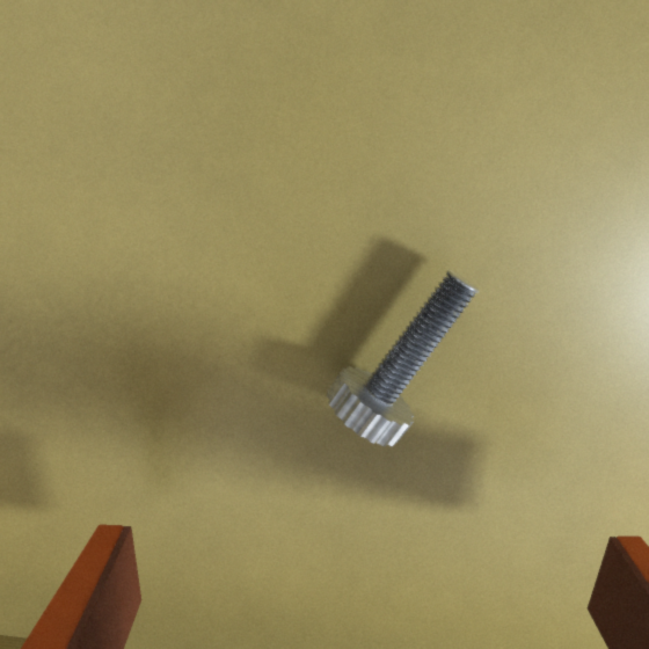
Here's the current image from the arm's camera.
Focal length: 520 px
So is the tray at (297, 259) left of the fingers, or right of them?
It's left for the tray at (297, 259).
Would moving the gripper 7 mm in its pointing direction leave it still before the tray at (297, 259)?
yes
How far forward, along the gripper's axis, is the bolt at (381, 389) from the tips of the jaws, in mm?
8 mm more.
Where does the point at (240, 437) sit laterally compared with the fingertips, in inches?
Best guess: 0.9 in to the left.
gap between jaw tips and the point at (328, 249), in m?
About 0.053 m.
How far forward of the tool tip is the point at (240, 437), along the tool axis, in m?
0.017 m forward.
